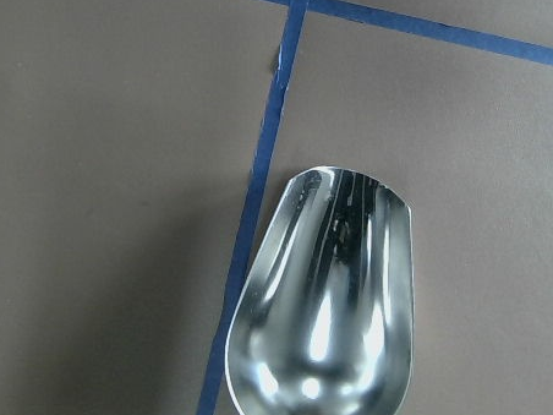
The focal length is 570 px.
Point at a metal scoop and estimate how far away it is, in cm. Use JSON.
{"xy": [328, 314], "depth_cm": 31.1}
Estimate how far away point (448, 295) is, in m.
0.337
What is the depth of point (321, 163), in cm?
33.7
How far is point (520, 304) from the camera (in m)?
0.337
